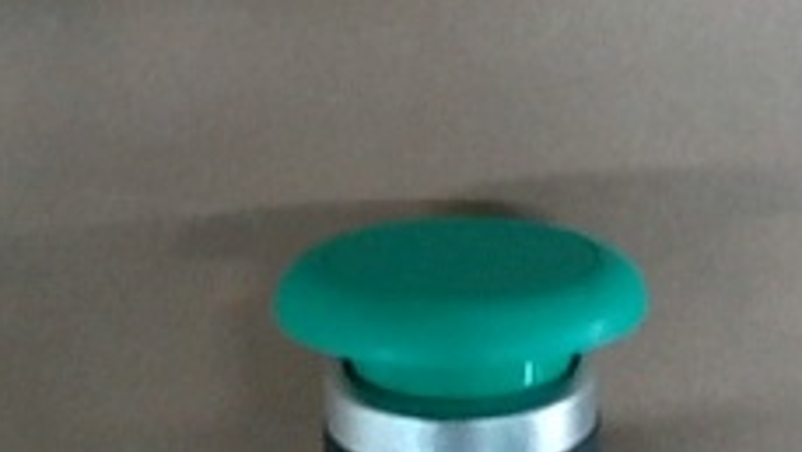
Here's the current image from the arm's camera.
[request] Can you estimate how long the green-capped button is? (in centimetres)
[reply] About 3.7 cm.
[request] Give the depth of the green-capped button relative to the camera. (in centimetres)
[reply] About 13.3 cm.
